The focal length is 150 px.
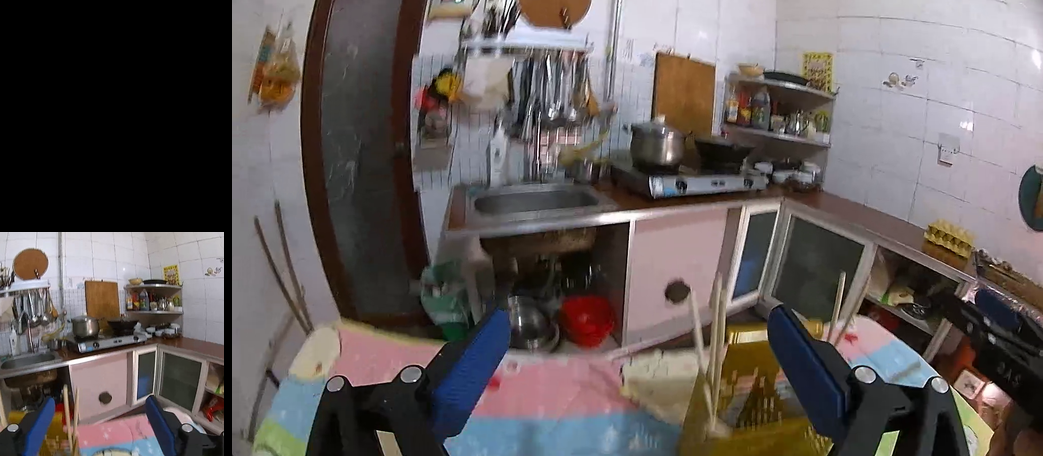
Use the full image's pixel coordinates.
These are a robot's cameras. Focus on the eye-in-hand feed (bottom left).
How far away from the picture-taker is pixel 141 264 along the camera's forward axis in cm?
201.1

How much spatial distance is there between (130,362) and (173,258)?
1510 mm

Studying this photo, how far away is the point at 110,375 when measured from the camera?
4.358 feet

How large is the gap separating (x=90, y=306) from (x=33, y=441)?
65.98 inches

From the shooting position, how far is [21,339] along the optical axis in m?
1.314

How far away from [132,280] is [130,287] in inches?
3.75

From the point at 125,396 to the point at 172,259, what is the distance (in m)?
1.815

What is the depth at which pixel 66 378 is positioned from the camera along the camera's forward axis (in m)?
1.142

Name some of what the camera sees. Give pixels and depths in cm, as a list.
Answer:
- sink counter (29, 362): 104.6 cm
- pot (86, 326): 127.4 cm

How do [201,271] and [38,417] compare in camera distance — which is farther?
[201,271]

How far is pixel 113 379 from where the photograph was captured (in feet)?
4.445

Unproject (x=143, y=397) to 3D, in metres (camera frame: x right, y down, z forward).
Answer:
(0.339, 0.564, 1.552)

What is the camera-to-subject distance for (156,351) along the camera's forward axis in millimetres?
1516

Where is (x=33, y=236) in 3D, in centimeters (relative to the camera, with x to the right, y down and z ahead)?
(-79.8, -118.2, 119.1)

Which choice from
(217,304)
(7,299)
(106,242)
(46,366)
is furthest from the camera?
(106,242)

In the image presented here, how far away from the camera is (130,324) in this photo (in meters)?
1.475

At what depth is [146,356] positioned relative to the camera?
1465mm
